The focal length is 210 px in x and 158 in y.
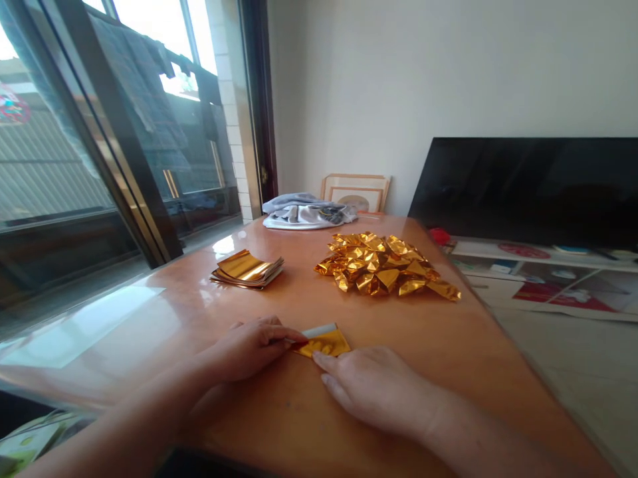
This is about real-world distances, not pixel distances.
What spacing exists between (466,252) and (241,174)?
1.600 metres

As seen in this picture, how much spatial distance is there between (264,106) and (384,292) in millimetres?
1455

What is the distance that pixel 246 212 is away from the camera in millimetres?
1640

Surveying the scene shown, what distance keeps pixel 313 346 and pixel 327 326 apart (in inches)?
1.84

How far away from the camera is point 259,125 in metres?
1.240

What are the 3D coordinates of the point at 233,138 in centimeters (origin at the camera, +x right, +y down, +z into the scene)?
(-53.8, -84.0, 135.1)

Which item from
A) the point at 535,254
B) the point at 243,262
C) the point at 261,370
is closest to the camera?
the point at 261,370

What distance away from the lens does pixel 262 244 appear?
167.1cm

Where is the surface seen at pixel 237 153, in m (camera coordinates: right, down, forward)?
(-0.528, -0.732, 1.388)

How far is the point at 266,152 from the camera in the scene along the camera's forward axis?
1.338 m

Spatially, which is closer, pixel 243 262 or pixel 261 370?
pixel 261 370

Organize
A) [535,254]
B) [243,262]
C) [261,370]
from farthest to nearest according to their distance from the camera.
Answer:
[535,254], [243,262], [261,370]

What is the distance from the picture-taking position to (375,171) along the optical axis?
1.784 m

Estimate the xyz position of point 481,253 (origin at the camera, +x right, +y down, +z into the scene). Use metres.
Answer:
(0.958, 0.117, 1.270)

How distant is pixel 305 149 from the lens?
154.0 centimetres

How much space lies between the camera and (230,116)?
1267 millimetres

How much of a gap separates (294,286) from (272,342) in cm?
21.2

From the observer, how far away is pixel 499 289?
1416mm

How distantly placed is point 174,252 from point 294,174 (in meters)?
1.091

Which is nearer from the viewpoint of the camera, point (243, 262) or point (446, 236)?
point (243, 262)

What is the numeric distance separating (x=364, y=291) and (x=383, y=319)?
9.0cm

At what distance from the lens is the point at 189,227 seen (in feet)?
9.049
